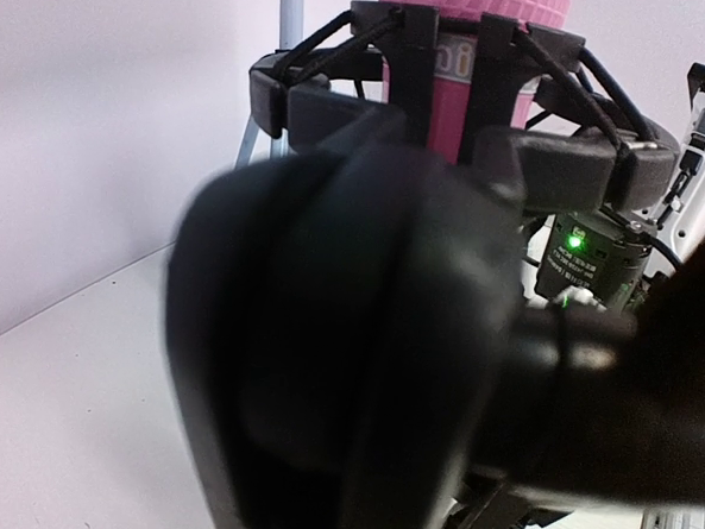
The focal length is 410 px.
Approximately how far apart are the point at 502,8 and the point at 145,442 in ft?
1.289

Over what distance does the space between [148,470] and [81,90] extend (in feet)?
1.492

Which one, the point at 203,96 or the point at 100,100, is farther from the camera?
the point at 203,96

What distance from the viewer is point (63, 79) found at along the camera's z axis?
0.380 metres

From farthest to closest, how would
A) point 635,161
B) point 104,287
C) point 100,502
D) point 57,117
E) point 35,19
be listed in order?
point 104,287
point 57,117
point 35,19
point 100,502
point 635,161

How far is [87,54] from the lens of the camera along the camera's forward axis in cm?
39.3

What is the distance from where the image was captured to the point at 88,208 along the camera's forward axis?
476mm

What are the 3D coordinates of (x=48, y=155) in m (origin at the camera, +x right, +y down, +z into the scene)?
(-0.384, -0.140, 0.399)

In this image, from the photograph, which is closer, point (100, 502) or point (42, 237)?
point (100, 502)

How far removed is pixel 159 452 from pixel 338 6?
33.15 inches

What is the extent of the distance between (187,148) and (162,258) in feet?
0.587

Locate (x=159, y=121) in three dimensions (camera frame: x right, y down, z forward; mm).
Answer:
(-283, -212, 527)

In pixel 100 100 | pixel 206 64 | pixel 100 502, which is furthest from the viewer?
pixel 206 64

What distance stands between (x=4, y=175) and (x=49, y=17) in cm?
20.3

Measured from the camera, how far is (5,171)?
1.168ft

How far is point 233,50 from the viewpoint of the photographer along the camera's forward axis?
23.04 inches

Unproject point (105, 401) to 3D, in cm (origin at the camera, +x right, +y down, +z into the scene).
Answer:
(-24.9, 13.9, 34.1)

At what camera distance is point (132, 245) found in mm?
560

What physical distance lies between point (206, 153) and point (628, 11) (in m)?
0.784

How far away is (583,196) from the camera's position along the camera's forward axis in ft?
0.259

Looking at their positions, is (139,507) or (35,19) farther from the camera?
(35,19)

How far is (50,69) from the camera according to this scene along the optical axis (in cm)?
36.0

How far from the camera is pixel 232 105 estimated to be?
63.0 centimetres
